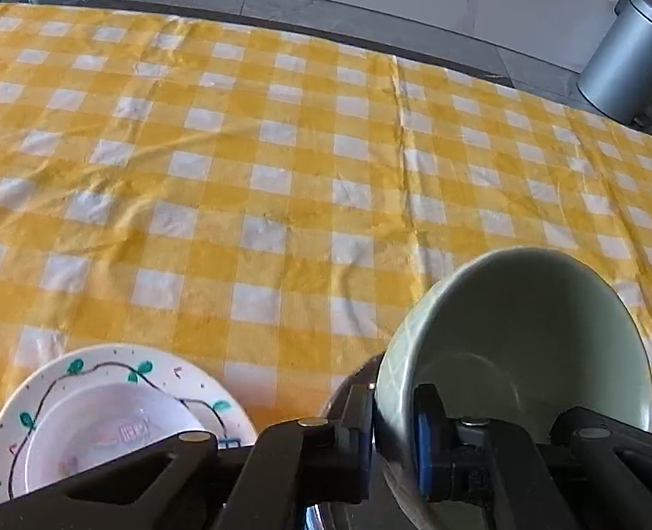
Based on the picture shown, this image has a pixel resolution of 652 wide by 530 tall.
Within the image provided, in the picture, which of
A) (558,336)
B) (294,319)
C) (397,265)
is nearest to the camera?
(558,336)

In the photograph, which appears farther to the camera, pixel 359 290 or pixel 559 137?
pixel 559 137

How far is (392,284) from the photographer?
0.372 m

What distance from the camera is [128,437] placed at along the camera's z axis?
250 mm

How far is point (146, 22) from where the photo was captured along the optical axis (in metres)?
0.501

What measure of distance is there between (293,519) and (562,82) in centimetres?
176.3

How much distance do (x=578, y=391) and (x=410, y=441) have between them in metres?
0.082

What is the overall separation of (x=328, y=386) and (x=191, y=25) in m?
0.401

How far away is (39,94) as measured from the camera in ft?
1.331

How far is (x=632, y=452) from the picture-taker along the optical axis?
0.270ft

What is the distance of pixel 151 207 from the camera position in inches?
14.24

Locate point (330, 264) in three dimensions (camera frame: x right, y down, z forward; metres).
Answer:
(0.003, -0.001, 0.371)

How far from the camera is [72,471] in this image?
0.233m

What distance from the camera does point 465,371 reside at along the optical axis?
0.176 m

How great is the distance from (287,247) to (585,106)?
147.1 centimetres

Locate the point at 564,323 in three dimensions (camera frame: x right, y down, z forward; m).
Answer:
(0.078, 0.019, 0.166)

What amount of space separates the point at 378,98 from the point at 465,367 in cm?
37.9

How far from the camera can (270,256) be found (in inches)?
14.29

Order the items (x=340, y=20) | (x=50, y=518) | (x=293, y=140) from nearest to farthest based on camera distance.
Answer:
1. (x=50, y=518)
2. (x=293, y=140)
3. (x=340, y=20)

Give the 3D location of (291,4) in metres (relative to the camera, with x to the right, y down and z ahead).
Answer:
(-0.114, -0.723, 1.404)

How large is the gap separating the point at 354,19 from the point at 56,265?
1.338 m

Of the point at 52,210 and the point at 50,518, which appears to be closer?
the point at 50,518

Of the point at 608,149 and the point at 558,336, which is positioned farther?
the point at 608,149
